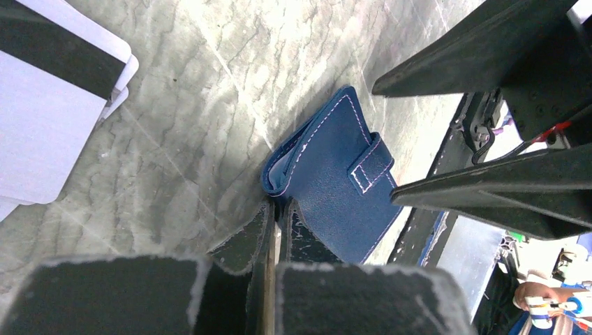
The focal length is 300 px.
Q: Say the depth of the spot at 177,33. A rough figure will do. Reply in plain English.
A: Maybe 10 centimetres.
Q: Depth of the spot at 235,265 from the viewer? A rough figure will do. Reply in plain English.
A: That's 7 centimetres.
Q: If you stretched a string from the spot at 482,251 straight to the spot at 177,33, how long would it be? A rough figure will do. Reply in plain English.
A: Just about 61 centimetres.
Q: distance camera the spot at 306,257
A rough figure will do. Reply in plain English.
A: It's roughly 8 centimetres from the lens.
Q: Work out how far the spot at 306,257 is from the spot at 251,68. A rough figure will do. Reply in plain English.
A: Around 8 centimetres, point to point.
